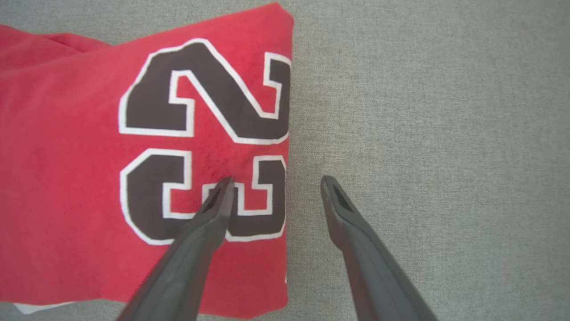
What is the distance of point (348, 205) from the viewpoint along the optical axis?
0.091 m

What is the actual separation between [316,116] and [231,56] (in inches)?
2.56

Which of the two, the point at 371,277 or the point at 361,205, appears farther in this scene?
the point at 361,205

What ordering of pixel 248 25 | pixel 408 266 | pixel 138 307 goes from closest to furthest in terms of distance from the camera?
1. pixel 138 307
2. pixel 248 25
3. pixel 408 266

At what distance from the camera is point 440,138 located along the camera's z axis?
14.5cm

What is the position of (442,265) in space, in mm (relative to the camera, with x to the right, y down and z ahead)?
(101, 58, 138)

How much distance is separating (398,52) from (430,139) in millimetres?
66

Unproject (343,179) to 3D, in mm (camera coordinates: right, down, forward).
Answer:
(37, 1, 141)

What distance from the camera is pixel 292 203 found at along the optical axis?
13.9 centimetres

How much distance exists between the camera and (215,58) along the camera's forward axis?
0.100m

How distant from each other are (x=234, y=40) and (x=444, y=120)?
0.142m

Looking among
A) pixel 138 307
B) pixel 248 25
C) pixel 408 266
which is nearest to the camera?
pixel 138 307

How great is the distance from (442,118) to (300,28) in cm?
11.6

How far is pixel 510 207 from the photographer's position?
14.1 cm

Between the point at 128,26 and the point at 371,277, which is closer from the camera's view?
the point at 371,277

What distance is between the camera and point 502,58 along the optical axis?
157 millimetres

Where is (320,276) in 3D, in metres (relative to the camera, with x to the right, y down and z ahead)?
(0.022, 0.063, 0.137)

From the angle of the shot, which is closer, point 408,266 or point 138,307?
point 138,307

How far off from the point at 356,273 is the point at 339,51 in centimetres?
14.4

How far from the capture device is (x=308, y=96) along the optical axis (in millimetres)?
145

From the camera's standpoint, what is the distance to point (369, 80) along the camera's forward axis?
14.8cm

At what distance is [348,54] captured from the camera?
150 mm

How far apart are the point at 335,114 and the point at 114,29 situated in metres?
0.168
